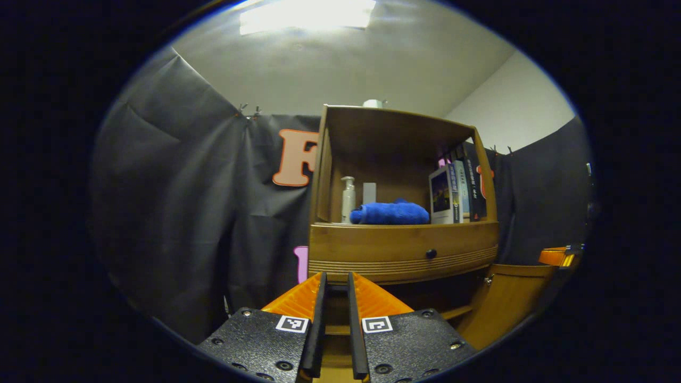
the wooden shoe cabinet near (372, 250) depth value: 345 mm
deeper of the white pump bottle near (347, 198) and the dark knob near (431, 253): the white pump bottle
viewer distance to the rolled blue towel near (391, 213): 390 mm
